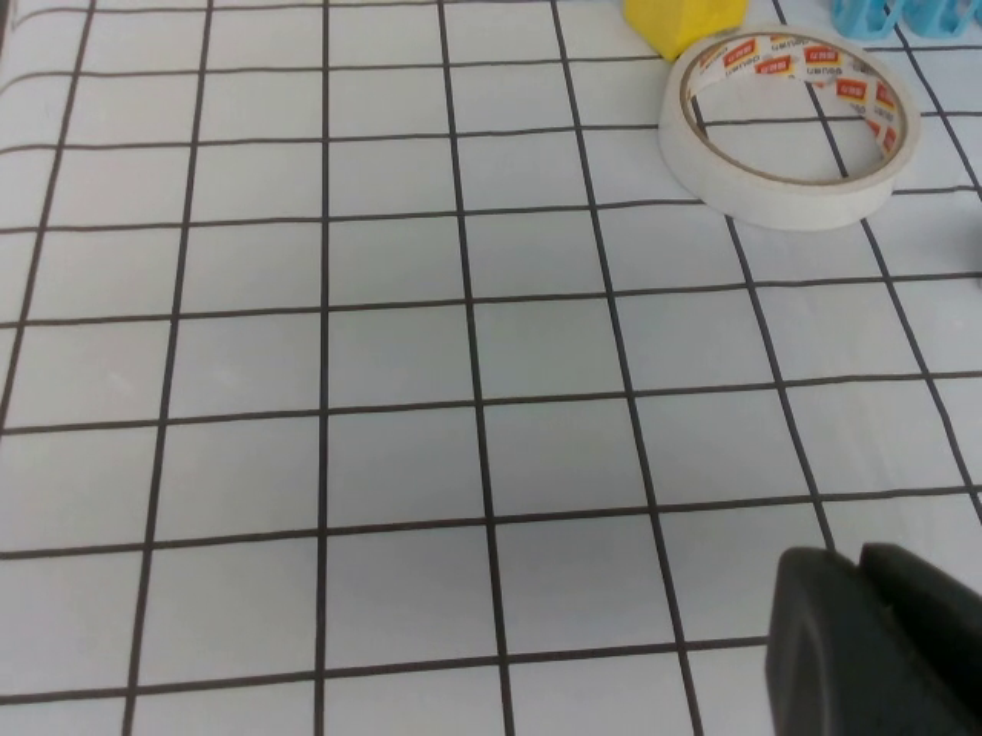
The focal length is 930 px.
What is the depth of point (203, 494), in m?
0.280
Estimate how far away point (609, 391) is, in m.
0.304
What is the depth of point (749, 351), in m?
0.315
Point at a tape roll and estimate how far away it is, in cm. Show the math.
Pixel: (789, 131)
Edge pixels: (664, 98), (911, 159)
Size in pixels = sqrt((911 - 664)^2 + (159 - 98)^2) = 254 px
Actual size: about 9.3 cm
Depth = focal length * actual size / size in pixels = 930 * 9.3 / 254 = 34.1 cm
